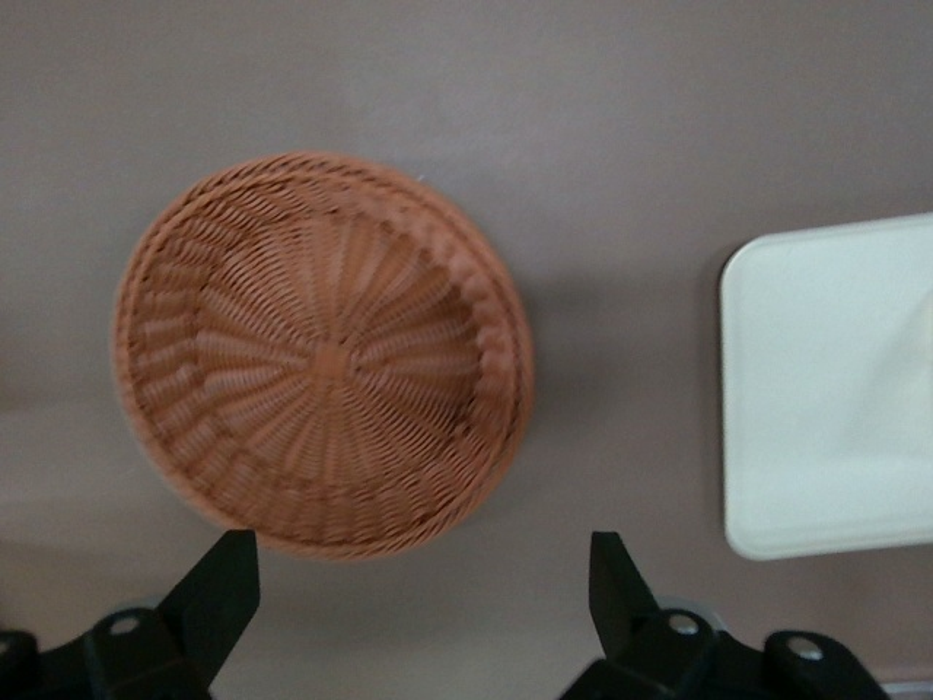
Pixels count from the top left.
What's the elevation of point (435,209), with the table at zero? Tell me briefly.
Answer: Its height is 0.057 metres.
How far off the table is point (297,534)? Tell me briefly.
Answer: It's 0.045 metres up.
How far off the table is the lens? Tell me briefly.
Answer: The camera is at 0.423 metres.
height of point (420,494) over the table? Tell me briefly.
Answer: Its height is 0.030 metres.
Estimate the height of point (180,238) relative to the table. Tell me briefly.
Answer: Its height is 0.043 metres.
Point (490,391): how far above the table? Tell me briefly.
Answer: Its height is 0.031 metres.
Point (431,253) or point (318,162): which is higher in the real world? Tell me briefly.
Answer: Point (318,162) is higher.
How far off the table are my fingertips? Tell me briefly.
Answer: The drop is 0.280 metres.
